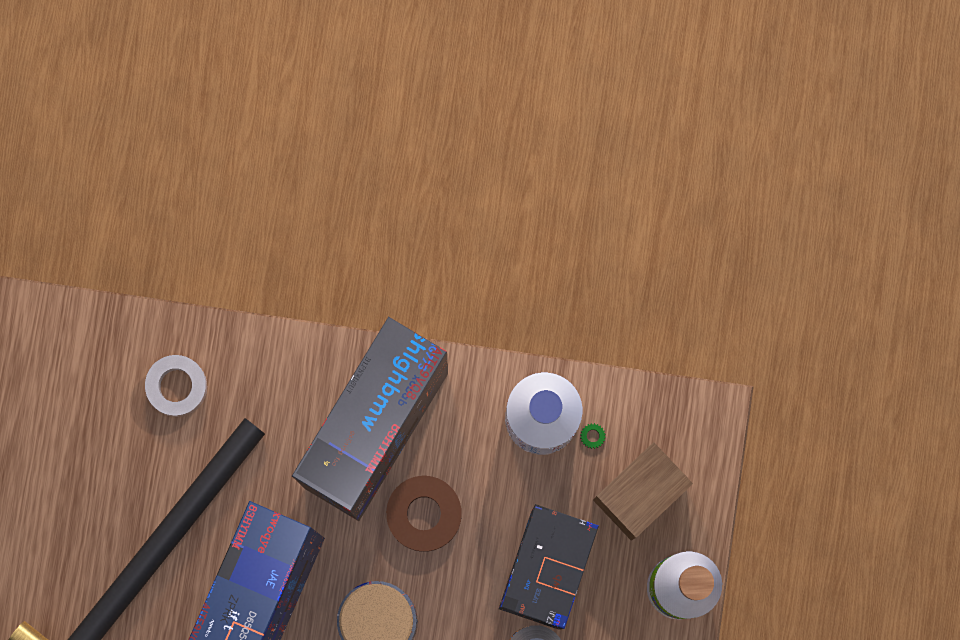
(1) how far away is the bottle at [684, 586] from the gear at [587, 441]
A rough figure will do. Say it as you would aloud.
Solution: Twenty-seven centimetres
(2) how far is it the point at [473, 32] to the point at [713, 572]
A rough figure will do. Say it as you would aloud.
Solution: One hundred twelve centimetres
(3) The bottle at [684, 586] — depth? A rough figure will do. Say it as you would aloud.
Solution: Two hundred sixty-seven centimetres
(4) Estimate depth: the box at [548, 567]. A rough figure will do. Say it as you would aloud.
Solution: Two hundred seventy-three centimetres
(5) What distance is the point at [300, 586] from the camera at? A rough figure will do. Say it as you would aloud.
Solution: Two hundred eighty-four centimetres
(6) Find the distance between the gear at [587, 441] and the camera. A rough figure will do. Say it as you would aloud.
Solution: Two hundred ninety centimetres
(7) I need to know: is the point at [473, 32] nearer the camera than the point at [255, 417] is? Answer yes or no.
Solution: No
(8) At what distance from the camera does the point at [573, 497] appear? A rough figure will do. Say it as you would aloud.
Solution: Two hundred ninety-one centimetres
